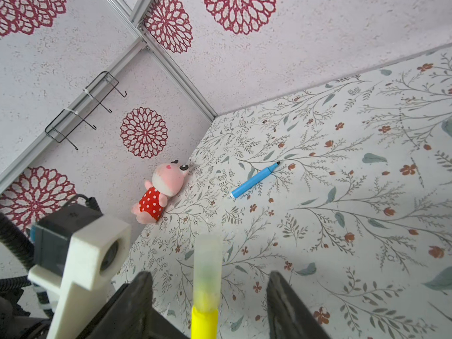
Measure the sideways offset of the pen cap located at 212,268 from the jaws. (Unit: mm) No need to be exact.

right by 3mm

How far does the camera sit from the pen cap located at 212,268?
Options: 116mm | 179mm | 277mm | 427mm

116mm

Which side of the fingers is the yellow pen located at 202,318 on, and how far over? (Unit: mm) No need to be exact.

left by 3mm

For alignment with the blue pen located at 267,171, what lateral step should the arm take?
Options: left by 122mm | right by 122mm

right by 122mm

